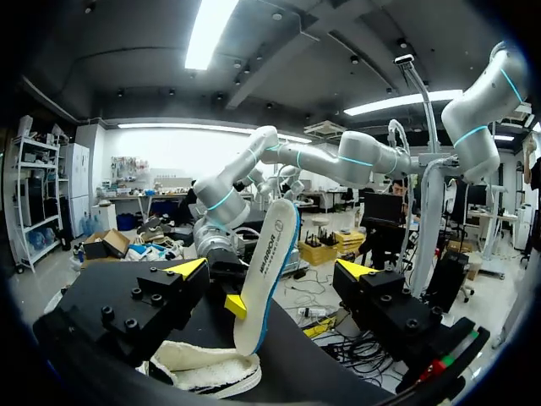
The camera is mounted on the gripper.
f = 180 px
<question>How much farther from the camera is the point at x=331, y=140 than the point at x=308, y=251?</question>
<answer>roughly 3.72 m</answer>
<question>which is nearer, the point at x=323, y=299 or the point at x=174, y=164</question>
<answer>the point at x=323, y=299</answer>
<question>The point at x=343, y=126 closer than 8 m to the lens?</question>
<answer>yep</answer>
